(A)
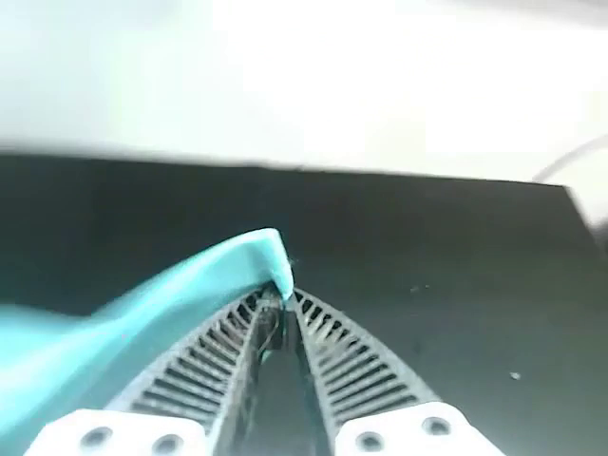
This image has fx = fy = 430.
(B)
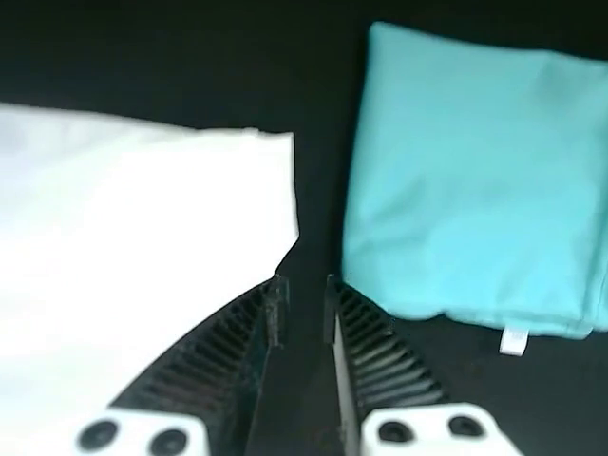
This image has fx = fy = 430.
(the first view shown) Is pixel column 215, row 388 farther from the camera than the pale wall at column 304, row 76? No
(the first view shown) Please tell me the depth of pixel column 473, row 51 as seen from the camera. 44.1cm
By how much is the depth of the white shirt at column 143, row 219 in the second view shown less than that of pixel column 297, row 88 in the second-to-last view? 22.6cm
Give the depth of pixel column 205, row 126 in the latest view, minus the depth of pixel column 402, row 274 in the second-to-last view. -19.6cm
